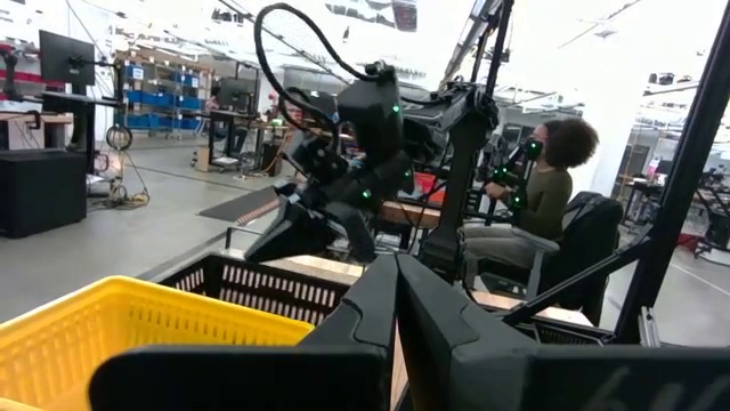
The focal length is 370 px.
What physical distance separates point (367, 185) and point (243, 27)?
5.847 meters

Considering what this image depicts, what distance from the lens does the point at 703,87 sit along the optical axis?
603 millimetres

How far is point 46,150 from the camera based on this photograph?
299.8 cm

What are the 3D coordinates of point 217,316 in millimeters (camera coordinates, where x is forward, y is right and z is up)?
(256, -104, -75)

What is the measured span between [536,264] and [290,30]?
189.15 inches

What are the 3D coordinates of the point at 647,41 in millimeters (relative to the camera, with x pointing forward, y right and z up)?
(4204, 3224, 1920)

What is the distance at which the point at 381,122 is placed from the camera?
1.160 ft

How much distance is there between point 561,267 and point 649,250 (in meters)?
1.435

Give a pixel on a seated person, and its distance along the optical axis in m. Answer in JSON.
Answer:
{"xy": [546, 194], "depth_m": 1.899}

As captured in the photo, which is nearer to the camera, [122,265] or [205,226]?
[122,265]

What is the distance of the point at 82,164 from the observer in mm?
3100

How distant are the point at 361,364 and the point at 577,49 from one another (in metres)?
5.614

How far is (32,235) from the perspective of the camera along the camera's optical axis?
8.873 feet

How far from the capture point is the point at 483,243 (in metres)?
2.120

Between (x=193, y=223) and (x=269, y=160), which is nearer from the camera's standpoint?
(x=193, y=223)

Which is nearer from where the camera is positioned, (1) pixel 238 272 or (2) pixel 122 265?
(1) pixel 238 272

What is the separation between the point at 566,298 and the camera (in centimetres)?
70.8

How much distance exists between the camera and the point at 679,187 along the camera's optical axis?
0.628 m
